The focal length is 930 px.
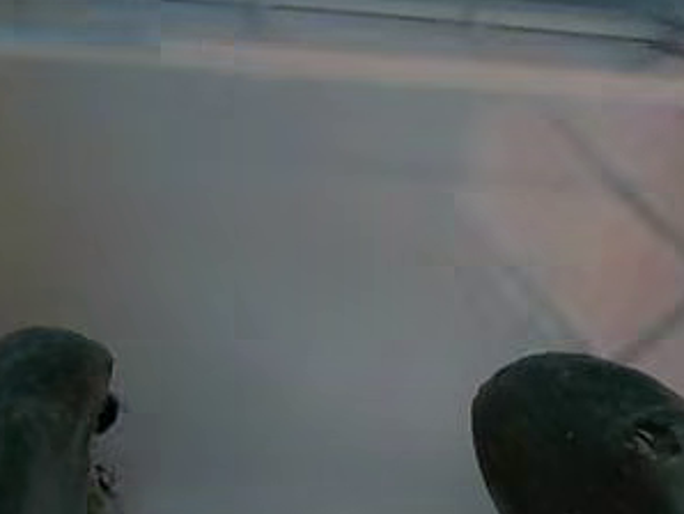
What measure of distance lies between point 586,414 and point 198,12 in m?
0.19

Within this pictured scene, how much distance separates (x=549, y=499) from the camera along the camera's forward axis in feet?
0.29

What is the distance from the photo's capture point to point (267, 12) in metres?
0.26

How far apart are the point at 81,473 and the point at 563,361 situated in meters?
0.05

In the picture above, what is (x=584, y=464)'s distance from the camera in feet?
0.27

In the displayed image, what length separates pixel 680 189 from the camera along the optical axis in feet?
0.92

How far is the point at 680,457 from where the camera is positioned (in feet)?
0.24

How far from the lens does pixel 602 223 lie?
31.5 centimetres

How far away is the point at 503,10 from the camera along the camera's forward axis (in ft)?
0.94

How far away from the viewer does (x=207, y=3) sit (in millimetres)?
257

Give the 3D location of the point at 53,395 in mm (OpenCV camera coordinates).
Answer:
(-26, 12, 81)

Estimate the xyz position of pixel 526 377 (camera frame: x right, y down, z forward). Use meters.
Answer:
(0.018, 0.012, 0.095)

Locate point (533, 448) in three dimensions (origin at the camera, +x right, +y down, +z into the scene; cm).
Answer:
(1.8, 1.8, 9.1)

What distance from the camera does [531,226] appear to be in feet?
1.03

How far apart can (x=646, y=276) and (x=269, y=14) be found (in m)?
0.14
